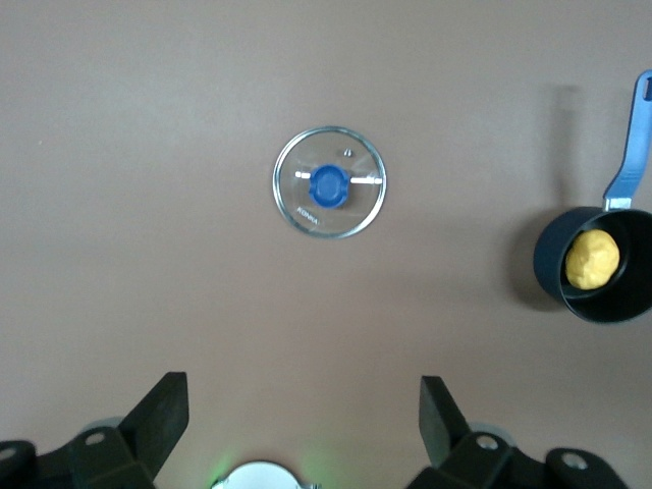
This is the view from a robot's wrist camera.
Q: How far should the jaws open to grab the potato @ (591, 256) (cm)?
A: Approximately 7 cm.
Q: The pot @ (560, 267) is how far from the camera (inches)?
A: I'd estimate 22 in.
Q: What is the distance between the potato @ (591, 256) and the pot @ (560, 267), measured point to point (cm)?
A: Estimated: 5 cm.
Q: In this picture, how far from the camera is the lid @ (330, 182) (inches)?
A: Approximately 22 in.
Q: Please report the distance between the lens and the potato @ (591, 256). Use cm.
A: Roughly 57 cm.
